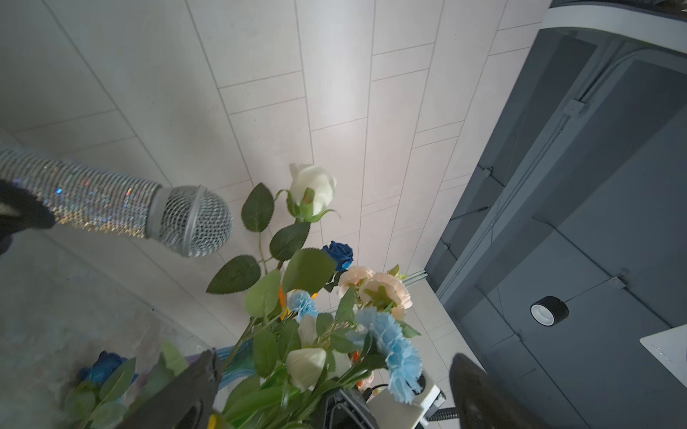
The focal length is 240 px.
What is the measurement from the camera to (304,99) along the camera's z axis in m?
0.398

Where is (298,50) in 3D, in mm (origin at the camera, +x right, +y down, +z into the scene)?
(-57, -226, 346)

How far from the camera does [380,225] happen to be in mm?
739

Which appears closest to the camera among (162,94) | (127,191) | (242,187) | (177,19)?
(127,191)

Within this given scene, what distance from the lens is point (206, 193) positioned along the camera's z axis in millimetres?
173

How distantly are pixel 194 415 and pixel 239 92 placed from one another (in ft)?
1.232

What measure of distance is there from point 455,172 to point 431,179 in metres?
0.083

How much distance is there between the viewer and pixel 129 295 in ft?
1.565

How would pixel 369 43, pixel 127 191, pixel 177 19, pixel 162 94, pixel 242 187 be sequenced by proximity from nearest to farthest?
pixel 127 191
pixel 177 19
pixel 162 94
pixel 369 43
pixel 242 187

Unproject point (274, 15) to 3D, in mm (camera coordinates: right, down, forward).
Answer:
(-82, -242, 307)

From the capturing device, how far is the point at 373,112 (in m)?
0.471

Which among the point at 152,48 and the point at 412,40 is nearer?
the point at 152,48

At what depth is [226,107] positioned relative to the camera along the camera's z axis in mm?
362

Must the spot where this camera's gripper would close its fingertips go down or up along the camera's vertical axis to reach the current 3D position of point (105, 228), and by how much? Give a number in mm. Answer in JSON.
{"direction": "up", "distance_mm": 44}

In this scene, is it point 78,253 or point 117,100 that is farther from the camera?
point 78,253

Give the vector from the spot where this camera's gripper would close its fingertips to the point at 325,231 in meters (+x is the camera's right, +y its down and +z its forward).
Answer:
(-0.036, -0.015, 0.567)

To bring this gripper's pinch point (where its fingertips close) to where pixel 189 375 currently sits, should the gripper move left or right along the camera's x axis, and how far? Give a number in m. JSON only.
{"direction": "left", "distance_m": 0.048}

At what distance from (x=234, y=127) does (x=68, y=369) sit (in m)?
0.391

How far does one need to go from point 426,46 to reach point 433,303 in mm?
946

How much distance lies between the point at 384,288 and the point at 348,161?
11.18 inches

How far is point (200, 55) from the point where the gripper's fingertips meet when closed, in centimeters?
37.1

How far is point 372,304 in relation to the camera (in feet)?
1.194

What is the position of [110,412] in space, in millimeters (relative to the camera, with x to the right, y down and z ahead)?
(-336, 269, 351)

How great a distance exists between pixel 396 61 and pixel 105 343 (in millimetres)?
661

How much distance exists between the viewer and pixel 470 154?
26.37 inches

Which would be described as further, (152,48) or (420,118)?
(420,118)

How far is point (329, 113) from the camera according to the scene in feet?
1.424
